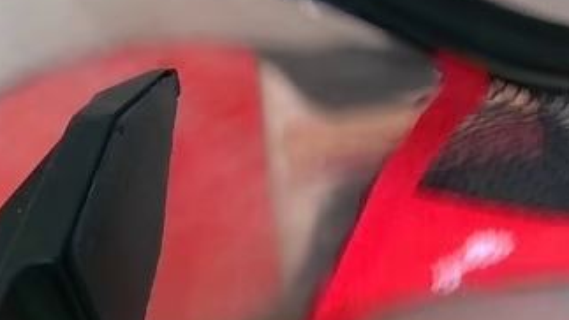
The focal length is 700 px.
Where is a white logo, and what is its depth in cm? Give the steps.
Position in the image: (488, 247)
Edge pixels: (432, 281), (508, 233)
Apparent span = sqrt((508 - 432)**2 + (281 - 233)**2) = 90 px
Physical span ~ 3.5 cm
Distance from the camera = focal length * physical span / apparent span = 700 * 3.5 / 90 = 27.2 cm
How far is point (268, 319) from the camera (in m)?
0.254
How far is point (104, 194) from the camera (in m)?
0.091
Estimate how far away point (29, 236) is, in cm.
8.0
